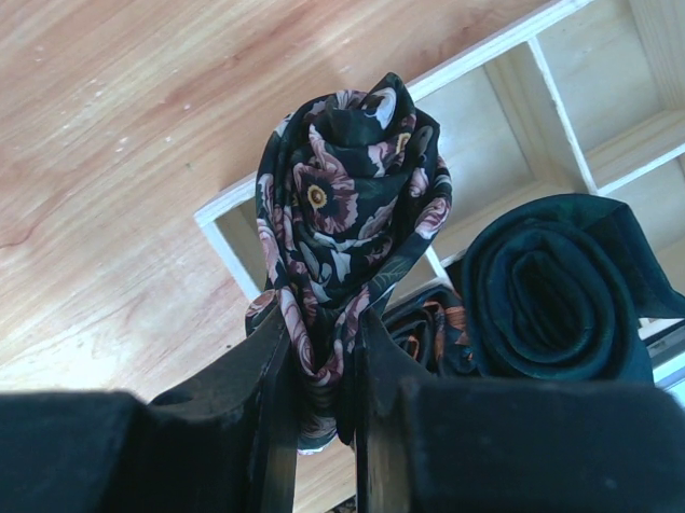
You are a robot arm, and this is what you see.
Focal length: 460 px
more distant: point (x=531, y=119) or point (x=655, y=251):
Point (x=655, y=251)
point (x=446, y=143) distance from point (x=643, y=126):
10.0 cm
estimated depth of point (x=504, y=142):
24.2 cm
depth of point (x=219, y=85):
22.8 cm
point (x=446, y=143) camera distance:
24.2 cm
